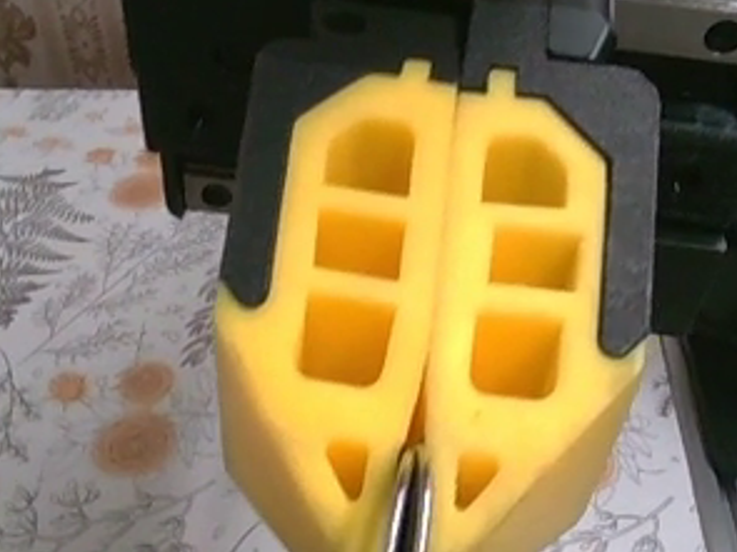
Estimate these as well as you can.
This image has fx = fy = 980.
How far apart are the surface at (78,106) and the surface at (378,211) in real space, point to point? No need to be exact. About 64 cm.
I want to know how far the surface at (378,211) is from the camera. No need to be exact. Roughly 12 cm from the viewpoint.
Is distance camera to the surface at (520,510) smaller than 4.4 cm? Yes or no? no
